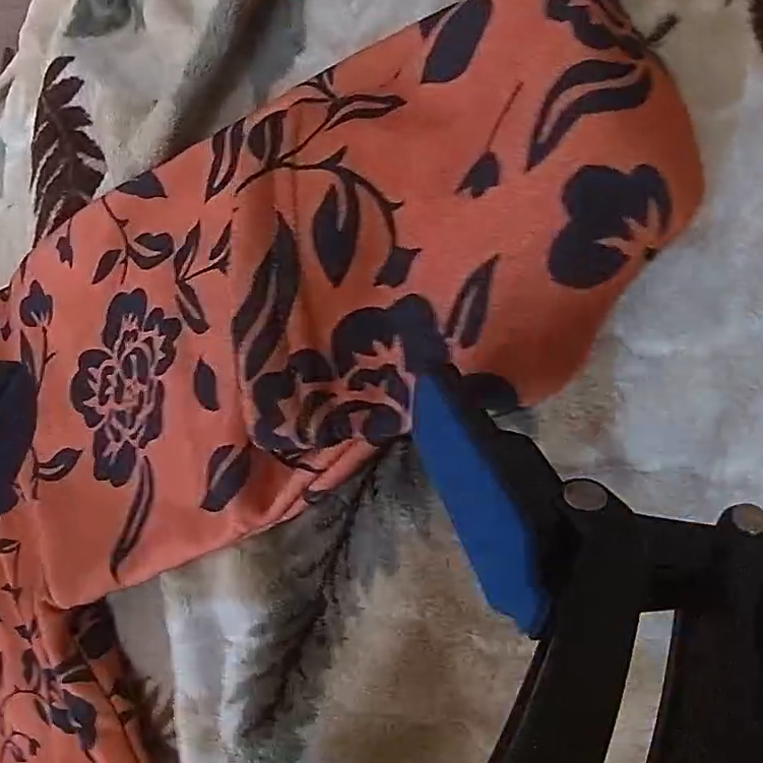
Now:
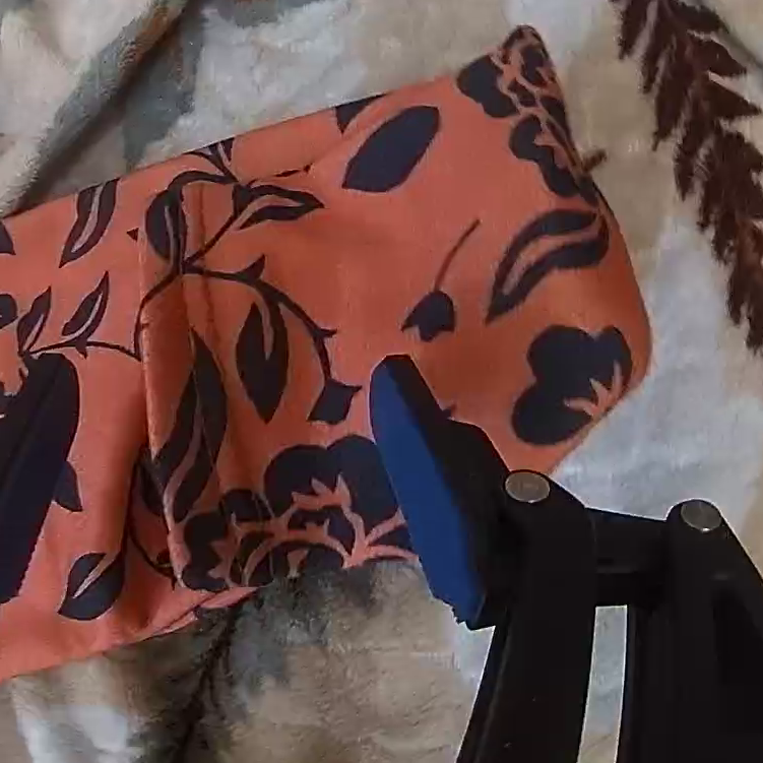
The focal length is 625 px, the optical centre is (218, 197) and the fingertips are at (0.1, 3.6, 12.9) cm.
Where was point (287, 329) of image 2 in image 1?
[361, 205]
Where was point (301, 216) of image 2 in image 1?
[384, 114]
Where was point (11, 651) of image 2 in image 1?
[161, 546]
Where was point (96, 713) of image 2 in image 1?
[225, 605]
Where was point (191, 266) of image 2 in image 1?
[281, 163]
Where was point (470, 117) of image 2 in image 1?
out of view
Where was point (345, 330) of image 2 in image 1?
[411, 201]
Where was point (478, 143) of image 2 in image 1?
[521, 17]
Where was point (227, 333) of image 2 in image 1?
[306, 212]
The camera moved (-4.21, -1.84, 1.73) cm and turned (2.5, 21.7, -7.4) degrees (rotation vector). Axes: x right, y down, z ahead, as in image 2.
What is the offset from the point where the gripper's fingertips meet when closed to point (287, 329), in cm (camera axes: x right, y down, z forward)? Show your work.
In image 1: (361, 205)
Lens distortion: small
Corrected for the turn = (361, 205) rotated by (-2.5, -21.7, 7.4) degrees = (118, 235)
Disparity in x = 118 - 287 = -169 px
Pixels from centre = 118 - 218 = -100 px
Depth = (focal length * move right - pixels from centre * move ahead) / disparity = (625 * (-4.21) - (-100) * 1.73) / (-169) = (-2631.25 - (-173)) / (-169) = -2458.25 / (-169) = 14.5 cm
Right of the camera = (x - centre x) * depth / focal length = (287 - 218) * 14.5 / 625 = 1.6 cm
Down from the camera = (y - centre y) * depth / focal length = (329 - 197) * 14.5 / 625 = 3.1 cm
From the fingertips = (right, down, depth) - fingertips = (1.6, 3.1, 14.5) - (0.1, 3.6, 12.9) = (1.5, -0.5, 1.6) cm
If I closed now, would that point be between the fingertips? no
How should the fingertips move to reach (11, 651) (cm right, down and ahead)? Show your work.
In image 1: (161, 546)
Lens distortion: too large to triangulate
Depth by eye: about 15.6 cm
Right of the camera: about -6.7 cm
Down from the camera: about 14.8 cm
From the fingertips = (right, down, depth) - fingertips = (-6.7, 14.8, 15.6) - (0.1, 3.6, 12.9) = (-6.8, 11.2, 2.7) cm
If I closed now, would that point be between the fingertips? no
